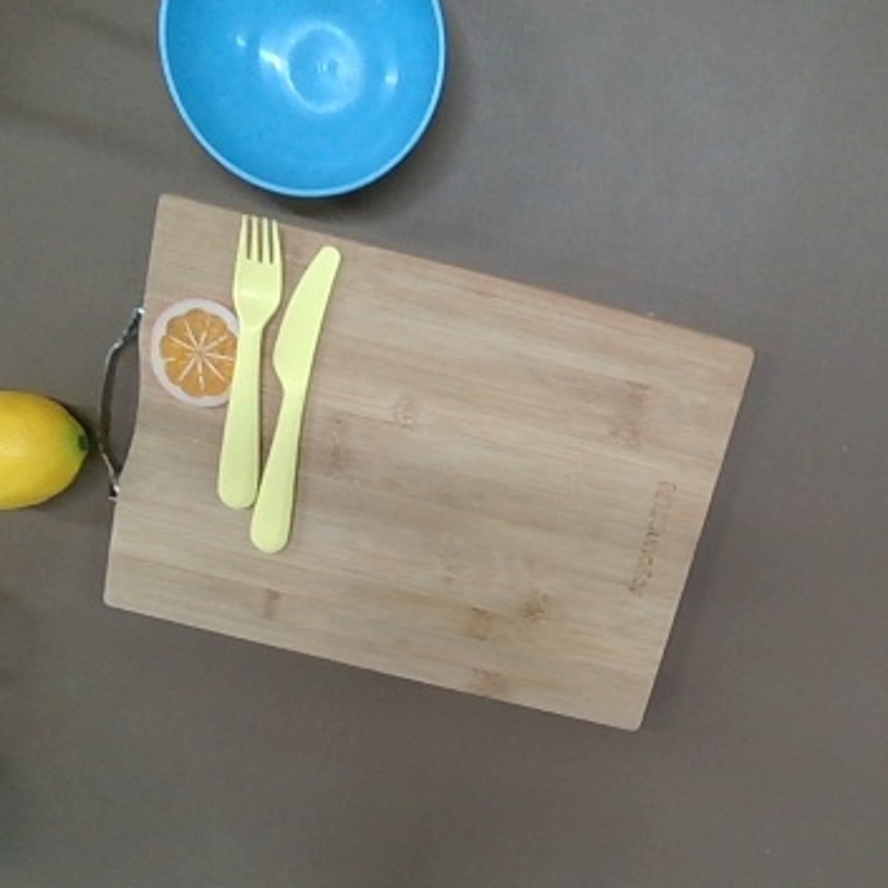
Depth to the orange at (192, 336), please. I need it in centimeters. Around 53.1 cm.
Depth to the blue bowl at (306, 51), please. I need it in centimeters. Around 49.6 cm.
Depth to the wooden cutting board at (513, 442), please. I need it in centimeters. Around 55.0 cm.
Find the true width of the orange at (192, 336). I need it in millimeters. Something like 46 mm.
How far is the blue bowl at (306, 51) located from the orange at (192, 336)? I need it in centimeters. About 15.9 cm.
